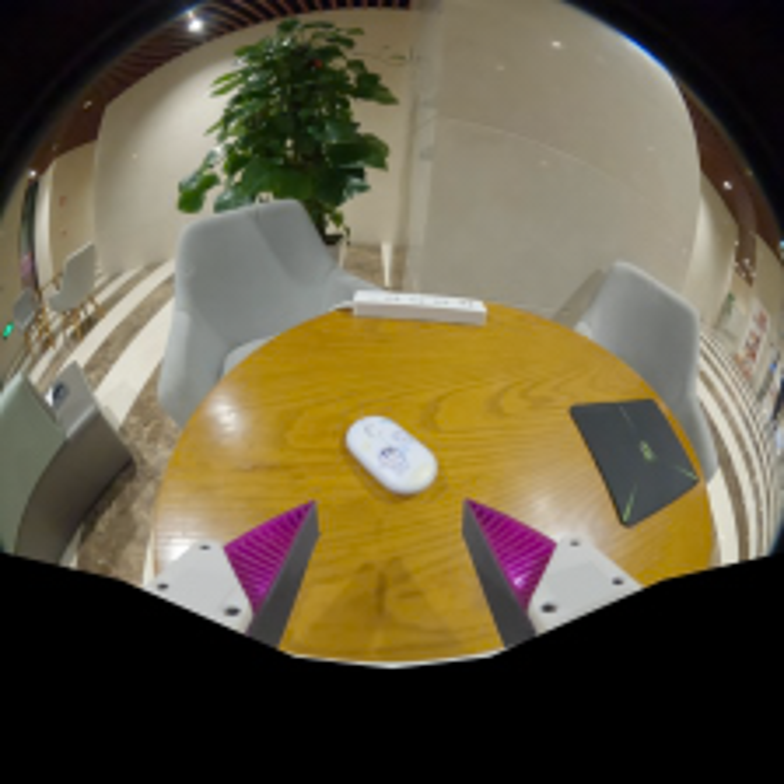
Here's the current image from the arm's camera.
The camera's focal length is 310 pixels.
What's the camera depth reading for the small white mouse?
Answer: 12.0 in
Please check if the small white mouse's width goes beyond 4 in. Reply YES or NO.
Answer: NO
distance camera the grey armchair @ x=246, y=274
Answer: 35.0 in
